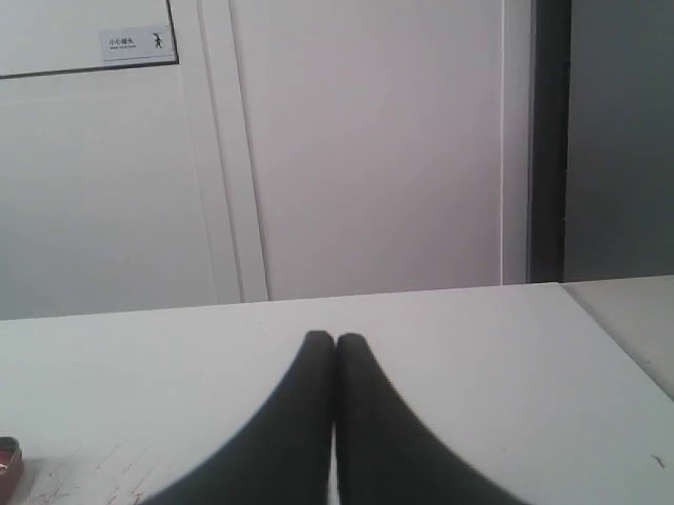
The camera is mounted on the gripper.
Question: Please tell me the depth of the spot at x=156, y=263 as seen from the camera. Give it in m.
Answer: 1.203 m

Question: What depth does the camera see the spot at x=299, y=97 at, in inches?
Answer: 42.5 in

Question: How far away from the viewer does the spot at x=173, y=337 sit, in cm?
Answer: 68.6 cm

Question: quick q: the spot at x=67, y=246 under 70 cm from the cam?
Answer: no

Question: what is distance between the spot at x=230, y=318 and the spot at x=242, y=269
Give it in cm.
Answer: 47.1 cm

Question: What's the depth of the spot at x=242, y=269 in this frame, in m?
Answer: 1.189 m

